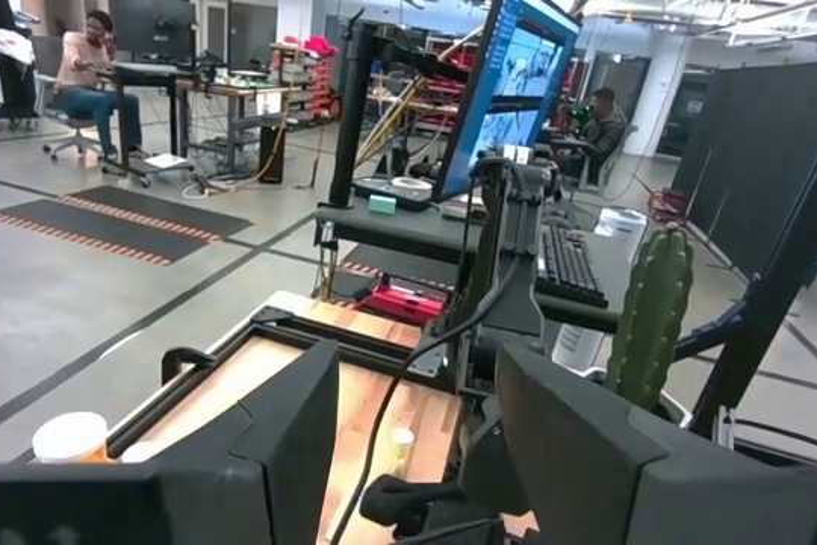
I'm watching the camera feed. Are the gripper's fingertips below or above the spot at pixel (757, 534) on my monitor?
Above.
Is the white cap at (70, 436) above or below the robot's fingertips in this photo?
Below.
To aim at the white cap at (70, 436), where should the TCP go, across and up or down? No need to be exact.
Left by 226 mm / down by 168 mm.
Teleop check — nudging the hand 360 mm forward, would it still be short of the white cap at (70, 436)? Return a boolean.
False
